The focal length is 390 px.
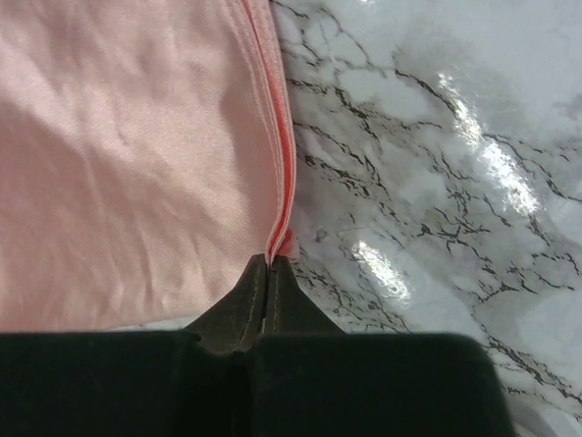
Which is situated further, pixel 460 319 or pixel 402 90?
pixel 460 319

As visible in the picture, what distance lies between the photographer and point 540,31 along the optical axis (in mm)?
122

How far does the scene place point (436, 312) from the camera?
0.560ft

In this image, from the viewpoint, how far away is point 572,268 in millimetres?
150

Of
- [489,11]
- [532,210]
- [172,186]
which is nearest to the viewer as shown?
[489,11]

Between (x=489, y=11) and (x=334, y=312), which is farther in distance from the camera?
(x=334, y=312)

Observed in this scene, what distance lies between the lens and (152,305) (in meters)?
0.194

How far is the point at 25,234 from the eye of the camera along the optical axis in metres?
0.197

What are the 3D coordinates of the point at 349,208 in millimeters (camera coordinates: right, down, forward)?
(24, -4, 160)

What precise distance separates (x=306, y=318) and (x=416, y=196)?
0.086m

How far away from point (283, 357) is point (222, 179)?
0.135m

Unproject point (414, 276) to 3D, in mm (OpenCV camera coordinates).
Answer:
(53, 25, 166)

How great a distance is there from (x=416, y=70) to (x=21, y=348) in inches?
5.40

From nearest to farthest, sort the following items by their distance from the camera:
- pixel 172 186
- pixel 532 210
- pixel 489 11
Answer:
pixel 489 11 < pixel 532 210 < pixel 172 186

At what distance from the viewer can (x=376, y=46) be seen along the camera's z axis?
13.4cm

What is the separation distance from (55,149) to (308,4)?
0.420 feet

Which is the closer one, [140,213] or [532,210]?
[532,210]

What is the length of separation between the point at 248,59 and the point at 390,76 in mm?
52

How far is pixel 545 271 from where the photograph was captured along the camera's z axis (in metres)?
0.153

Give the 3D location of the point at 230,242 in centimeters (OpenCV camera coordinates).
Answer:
(-2.7, 1.1, 17.3)

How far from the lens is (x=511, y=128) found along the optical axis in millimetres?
135

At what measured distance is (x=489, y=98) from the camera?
0.133 meters
